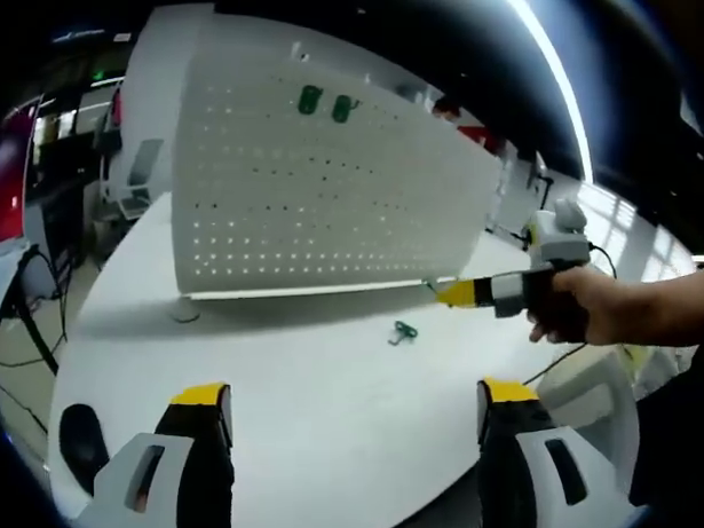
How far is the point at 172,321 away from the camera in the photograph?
27.5cm

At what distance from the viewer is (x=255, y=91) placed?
23.6 cm

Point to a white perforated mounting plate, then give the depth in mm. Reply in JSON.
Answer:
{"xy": [325, 197], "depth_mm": 365}

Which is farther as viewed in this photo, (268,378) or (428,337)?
(428,337)

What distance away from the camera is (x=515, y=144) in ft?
11.237

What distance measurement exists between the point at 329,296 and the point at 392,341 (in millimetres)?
148

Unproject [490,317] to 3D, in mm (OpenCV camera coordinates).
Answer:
(341, 130, 520)

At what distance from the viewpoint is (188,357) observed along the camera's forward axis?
23.6 cm

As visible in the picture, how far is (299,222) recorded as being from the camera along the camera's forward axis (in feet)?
1.194

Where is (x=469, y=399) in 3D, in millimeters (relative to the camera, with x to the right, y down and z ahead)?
(172, 195, 284)

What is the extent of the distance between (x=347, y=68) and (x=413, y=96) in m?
0.874

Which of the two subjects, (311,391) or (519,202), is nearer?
(311,391)

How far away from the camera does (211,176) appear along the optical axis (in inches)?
10.48

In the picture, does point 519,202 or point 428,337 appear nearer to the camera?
point 428,337

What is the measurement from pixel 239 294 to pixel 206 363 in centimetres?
15.6

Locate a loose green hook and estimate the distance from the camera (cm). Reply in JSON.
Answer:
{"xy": [403, 331], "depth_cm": 39.2}

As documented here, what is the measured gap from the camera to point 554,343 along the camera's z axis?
0.607 ft

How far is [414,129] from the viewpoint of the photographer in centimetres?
37.4

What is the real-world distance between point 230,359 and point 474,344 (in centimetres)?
41.9

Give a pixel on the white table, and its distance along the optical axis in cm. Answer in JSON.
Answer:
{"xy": [325, 403], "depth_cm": 24.4}
